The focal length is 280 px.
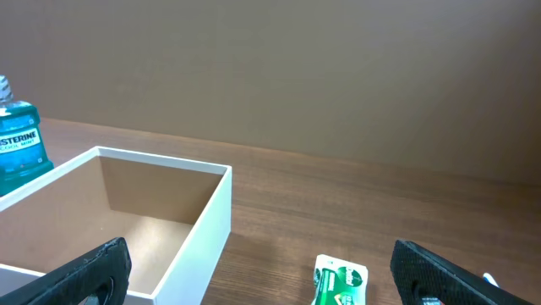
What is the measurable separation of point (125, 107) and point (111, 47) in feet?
0.450

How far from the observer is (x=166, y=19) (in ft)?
1.838

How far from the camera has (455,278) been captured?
67 mm

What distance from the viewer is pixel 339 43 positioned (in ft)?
1.726

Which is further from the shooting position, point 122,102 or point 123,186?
point 122,102

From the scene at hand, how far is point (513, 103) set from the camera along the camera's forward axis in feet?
1.709

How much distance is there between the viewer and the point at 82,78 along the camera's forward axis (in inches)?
25.53

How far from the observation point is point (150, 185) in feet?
1.202

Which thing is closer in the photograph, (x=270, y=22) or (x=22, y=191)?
(x=22, y=191)

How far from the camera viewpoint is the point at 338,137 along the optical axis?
60.7 centimetres

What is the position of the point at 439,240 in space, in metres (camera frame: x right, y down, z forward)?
(0.252, 0.129, 0.397)

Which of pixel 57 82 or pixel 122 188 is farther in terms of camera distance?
pixel 57 82

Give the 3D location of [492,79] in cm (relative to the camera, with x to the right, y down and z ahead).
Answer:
(42.1, -13.5, 50.9)

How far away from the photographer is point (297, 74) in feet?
1.854

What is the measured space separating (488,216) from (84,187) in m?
0.619

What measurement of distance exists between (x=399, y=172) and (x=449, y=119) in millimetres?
144

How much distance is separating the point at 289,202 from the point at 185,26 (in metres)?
0.410
